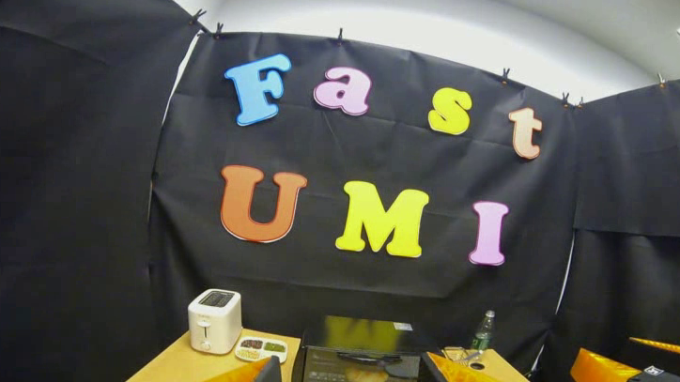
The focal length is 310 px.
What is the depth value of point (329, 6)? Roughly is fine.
The depth of point (329, 6) is 122 cm.

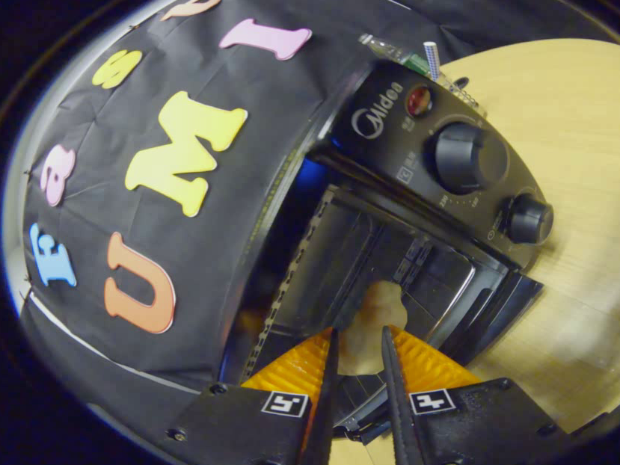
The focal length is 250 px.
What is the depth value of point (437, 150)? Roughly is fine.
The depth of point (437, 150) is 9 cm.

